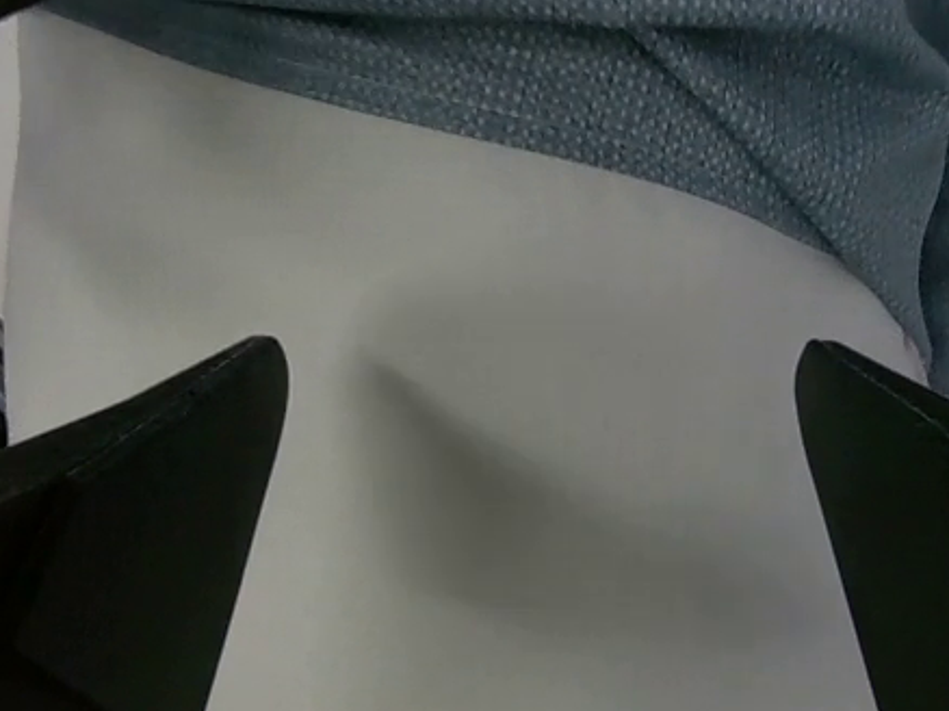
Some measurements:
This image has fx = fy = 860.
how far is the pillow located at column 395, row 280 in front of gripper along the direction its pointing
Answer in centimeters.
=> 2.5 cm
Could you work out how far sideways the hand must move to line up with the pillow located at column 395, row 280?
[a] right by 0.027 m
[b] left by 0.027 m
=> b
